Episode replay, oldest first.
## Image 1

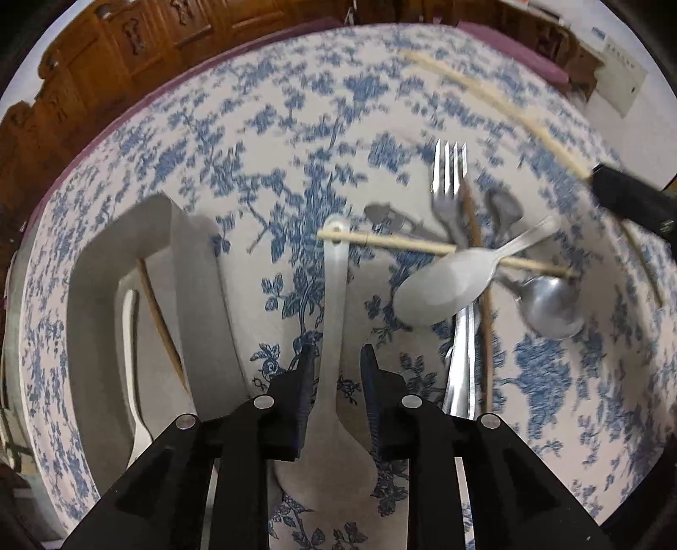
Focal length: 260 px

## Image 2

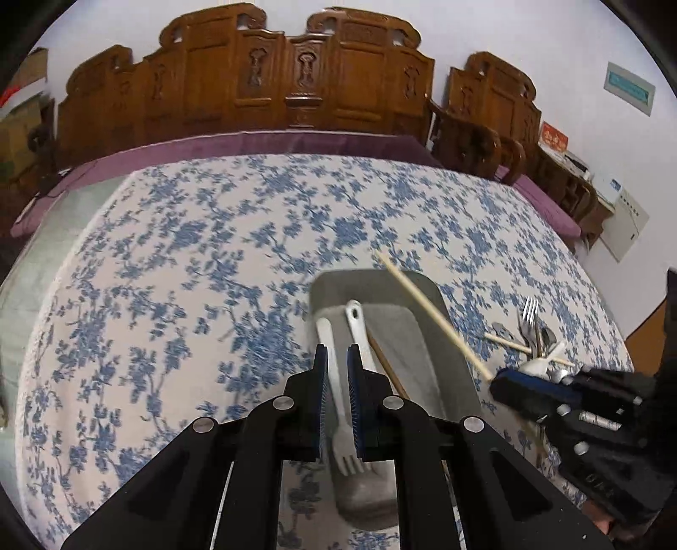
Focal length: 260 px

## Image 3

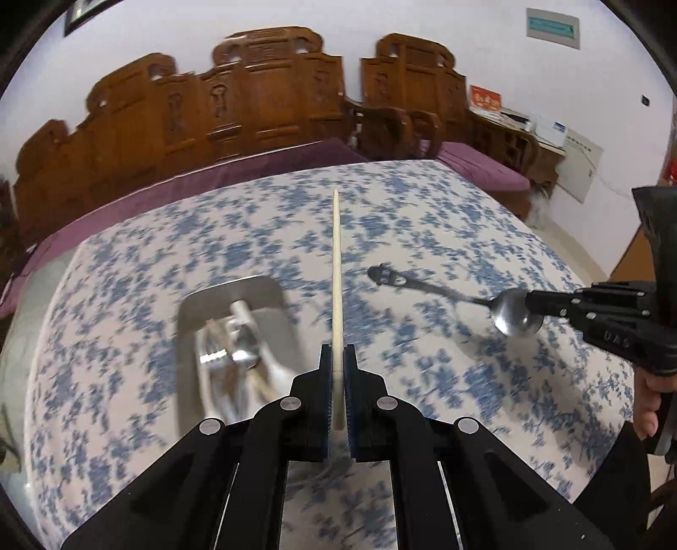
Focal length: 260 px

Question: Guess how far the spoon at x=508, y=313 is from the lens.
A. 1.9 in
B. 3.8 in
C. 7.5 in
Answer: C

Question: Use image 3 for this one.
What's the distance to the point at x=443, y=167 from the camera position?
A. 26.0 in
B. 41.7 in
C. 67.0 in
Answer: A

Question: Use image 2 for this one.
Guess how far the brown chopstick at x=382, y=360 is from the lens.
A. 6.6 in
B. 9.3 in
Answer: B

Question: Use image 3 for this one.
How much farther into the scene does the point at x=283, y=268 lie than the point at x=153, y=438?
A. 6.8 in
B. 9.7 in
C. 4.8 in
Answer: A

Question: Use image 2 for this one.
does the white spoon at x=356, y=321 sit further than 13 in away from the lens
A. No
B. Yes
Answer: A

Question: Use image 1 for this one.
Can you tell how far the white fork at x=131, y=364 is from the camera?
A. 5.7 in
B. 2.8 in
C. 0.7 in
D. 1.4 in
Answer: A

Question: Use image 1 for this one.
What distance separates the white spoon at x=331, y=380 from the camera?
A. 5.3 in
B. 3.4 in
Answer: A

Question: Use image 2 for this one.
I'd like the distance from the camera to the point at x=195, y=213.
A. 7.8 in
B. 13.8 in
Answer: B

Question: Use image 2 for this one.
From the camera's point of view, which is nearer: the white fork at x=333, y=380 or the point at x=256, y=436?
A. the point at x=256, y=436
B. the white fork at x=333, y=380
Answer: A

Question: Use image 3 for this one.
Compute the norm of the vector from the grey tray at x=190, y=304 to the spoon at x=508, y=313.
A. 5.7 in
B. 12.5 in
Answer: B

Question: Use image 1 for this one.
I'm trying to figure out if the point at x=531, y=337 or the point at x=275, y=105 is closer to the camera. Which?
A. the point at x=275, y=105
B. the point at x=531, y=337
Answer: B

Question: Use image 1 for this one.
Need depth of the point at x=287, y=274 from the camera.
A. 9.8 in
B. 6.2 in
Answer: B

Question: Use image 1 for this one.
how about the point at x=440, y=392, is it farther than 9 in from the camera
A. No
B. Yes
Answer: A

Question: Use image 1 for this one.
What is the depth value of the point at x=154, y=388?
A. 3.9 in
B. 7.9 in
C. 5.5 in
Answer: C

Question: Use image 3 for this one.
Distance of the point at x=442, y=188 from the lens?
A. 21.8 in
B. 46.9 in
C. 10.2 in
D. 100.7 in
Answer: A

